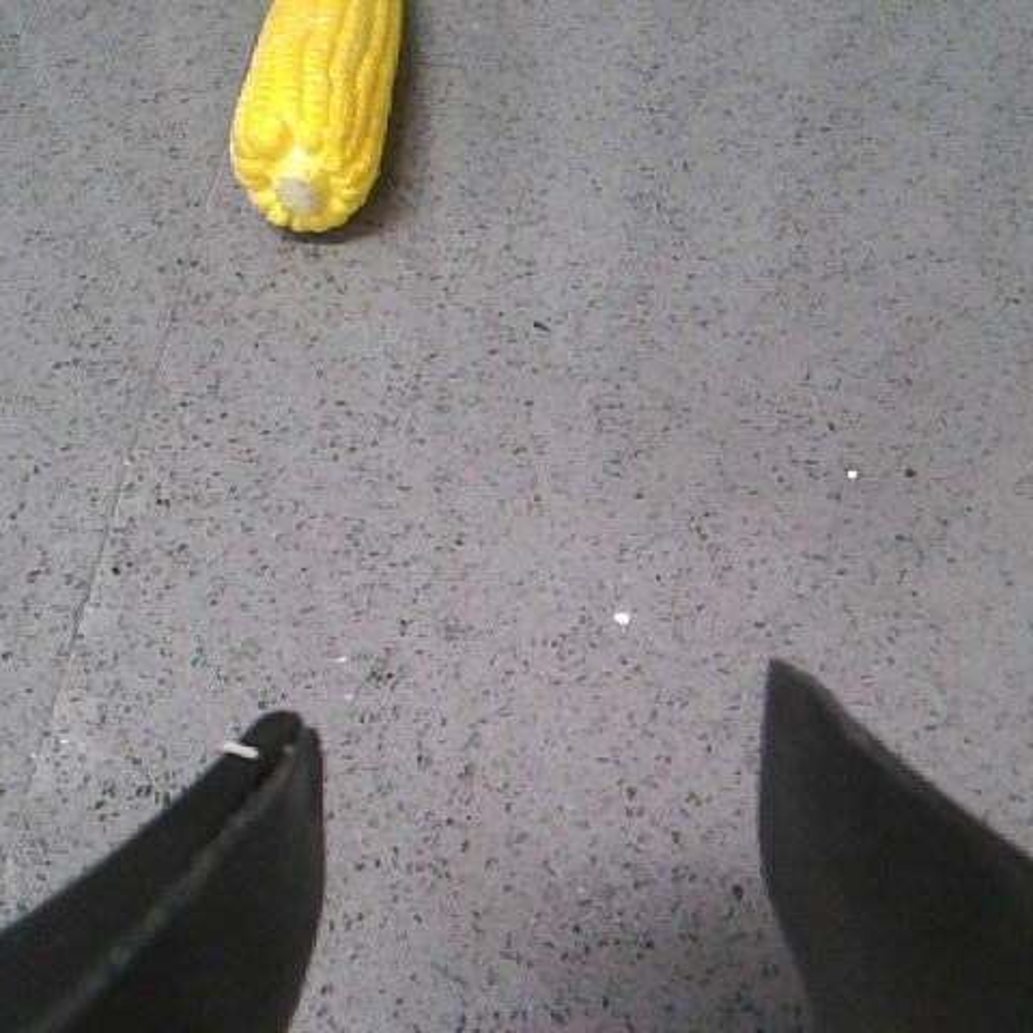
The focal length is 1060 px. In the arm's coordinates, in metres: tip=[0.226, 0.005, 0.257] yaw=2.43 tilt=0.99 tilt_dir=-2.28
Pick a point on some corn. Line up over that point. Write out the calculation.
Corn: pixel (310, 117)
Spot straight below the gripper: (568, 1030)
Gap right in the picture ~ -0.074 m
Gap up in the picture ~ 0.259 m
Picture right, in the arm's axes = (cos(yaw), sin(yaw)) = (cos(2.43), sin(2.43)) = (-0.757, 0.653)
Picture up, in the arm's axes = (-sin(yaw), cos(yaw)) = (-0.653, -0.757)
Move = gap right * picture right + gap up * picture up = -0.074 * (-0.757, 0.653) + 0.259 * (-0.653, -0.757) = (-0.113, -0.244) m
New position = tip + move = (0.226, 0.005) + (-0.113, -0.244) = (0.113, -0.239) m
Length of the move = sqrt((-0.113)**2 + (-0.244)**2) = 0.269 m
Lined up already (within 0.02 m)? 0.269 >= 0.02, so no
